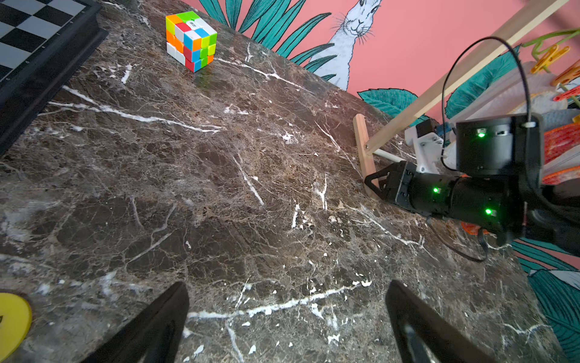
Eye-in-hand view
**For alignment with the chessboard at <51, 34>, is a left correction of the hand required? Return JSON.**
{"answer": true}

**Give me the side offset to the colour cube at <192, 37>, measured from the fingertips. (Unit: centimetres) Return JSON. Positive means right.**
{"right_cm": -14.3}

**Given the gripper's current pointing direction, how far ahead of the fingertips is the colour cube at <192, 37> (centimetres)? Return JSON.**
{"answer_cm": 31.0}

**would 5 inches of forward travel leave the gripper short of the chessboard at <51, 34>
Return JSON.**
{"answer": true}

